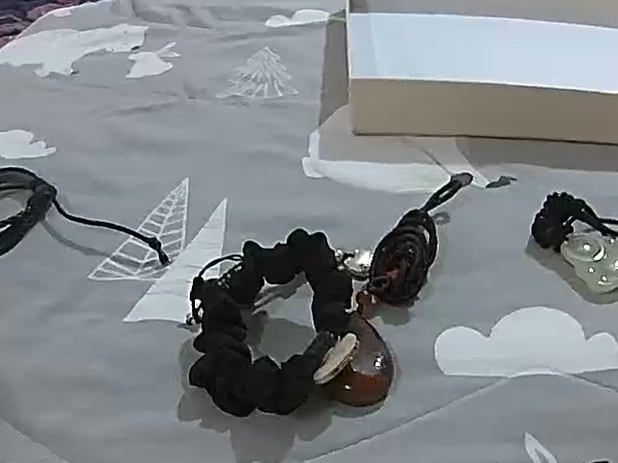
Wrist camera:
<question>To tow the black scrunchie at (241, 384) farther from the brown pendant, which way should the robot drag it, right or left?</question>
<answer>left</answer>
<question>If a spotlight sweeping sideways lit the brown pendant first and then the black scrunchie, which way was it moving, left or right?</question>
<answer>left</answer>
